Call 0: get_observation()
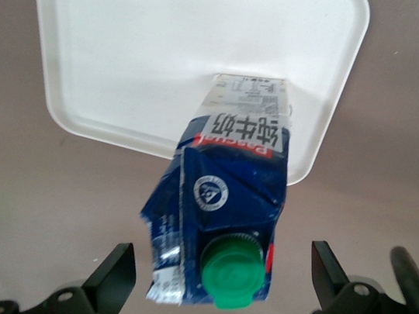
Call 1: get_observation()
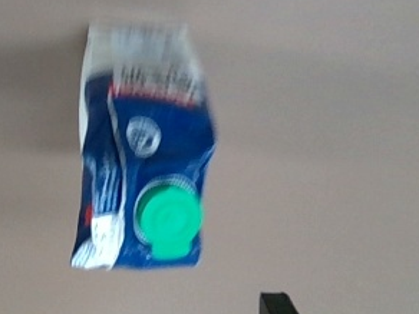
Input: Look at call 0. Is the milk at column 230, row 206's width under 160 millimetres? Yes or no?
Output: yes
